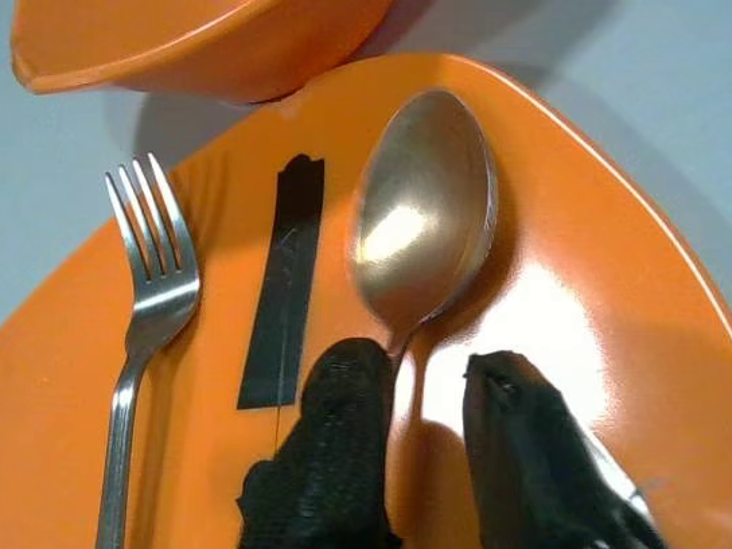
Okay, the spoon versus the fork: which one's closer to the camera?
The spoon.
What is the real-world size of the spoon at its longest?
5.2 centimeters.
